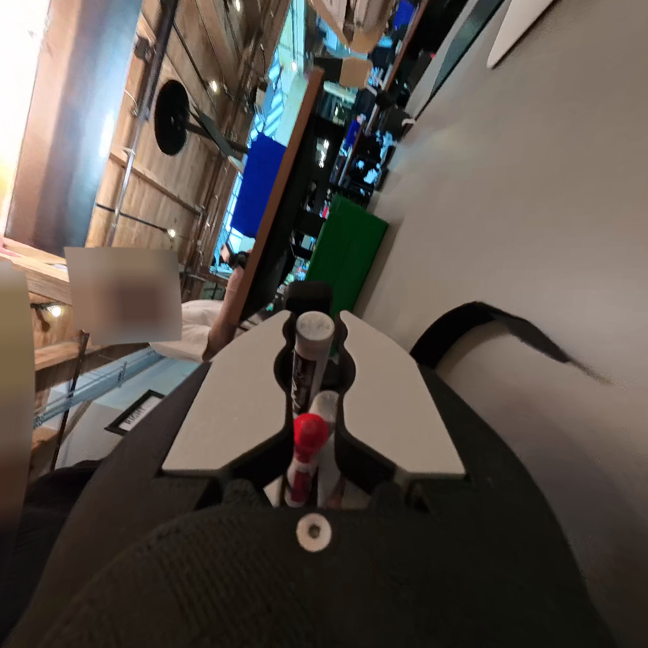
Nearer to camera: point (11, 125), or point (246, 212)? point (246, 212)
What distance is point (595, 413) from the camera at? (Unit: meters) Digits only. 0.103
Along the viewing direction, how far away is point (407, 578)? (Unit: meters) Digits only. 0.045
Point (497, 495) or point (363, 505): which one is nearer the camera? point (497, 495)
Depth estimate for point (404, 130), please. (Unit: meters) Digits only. 0.684
